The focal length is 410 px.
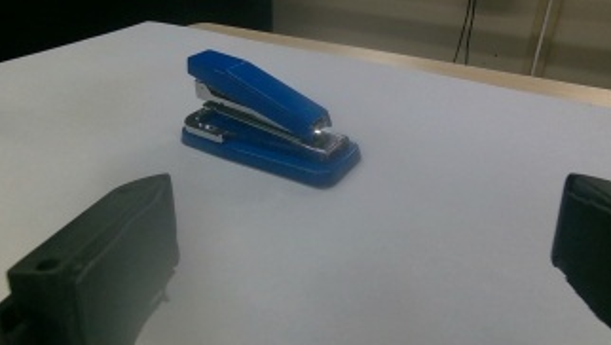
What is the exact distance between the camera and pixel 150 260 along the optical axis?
0.263 ft

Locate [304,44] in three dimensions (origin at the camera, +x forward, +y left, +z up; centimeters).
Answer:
(57.9, 0.0, 18.1)

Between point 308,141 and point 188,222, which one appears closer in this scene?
point 188,222

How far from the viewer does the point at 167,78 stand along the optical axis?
1.415 ft

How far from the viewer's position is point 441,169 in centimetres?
26.9

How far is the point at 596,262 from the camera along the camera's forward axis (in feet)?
0.257

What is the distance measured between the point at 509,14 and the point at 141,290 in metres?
1.494

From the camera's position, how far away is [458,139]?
0.985 feet

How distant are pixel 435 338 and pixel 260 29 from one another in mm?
1332

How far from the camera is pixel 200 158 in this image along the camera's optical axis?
11.61 inches

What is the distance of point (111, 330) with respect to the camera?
68 mm

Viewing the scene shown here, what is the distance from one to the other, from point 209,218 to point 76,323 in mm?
181

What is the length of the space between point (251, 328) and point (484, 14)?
56.36 inches

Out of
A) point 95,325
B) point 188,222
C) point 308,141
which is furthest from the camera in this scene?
point 308,141

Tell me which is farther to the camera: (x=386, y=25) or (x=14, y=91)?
(x=386, y=25)

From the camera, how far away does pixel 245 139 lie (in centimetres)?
29.0

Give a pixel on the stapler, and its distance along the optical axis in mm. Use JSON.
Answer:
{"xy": [266, 118], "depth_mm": 280}

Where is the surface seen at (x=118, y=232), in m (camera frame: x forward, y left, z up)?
(0.070, 0.031, -0.010)
